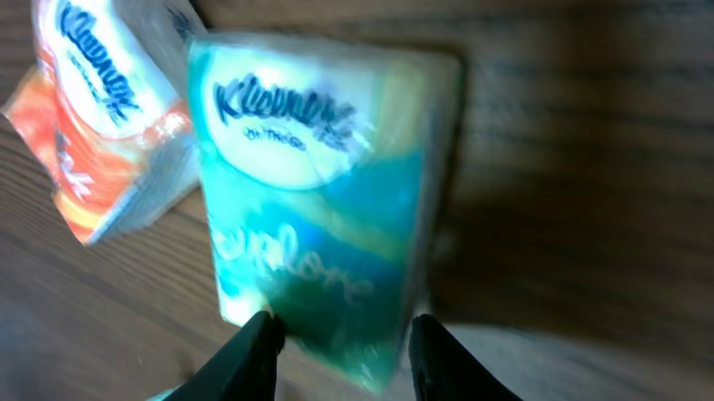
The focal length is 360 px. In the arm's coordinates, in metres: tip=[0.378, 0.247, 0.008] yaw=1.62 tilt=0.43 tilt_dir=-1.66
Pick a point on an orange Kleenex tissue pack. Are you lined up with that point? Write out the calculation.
Orange Kleenex tissue pack: at (95, 110)
Going straight down, the gripper lands at: (353, 331)
Gap right in the picture ≈ -0.061 m
Gap up in the picture ≈ 0.055 m
Picture right, in the arm's axes = (cos(yaw), sin(yaw)) = (cos(1.62), sin(1.62)) = (-0.049, 0.999)
Picture up, in the arm's axes = (-sin(yaw), cos(yaw)) = (-0.999, -0.049)
Move = gap right * picture right + gap up * picture up = -0.061 * (-0.049, 0.999) + 0.055 * (-0.999, -0.049) = (-0.052, -0.064) m
New position = tip + move = (0.378, 0.247) + (-0.052, -0.064) = (0.326, 0.183) m
Length of the move = sqrt((-0.052)^2 + (-0.064)^2) = 0.082 m
Lined up (within 0.02 m)? 0.082 >= 0.02, so no
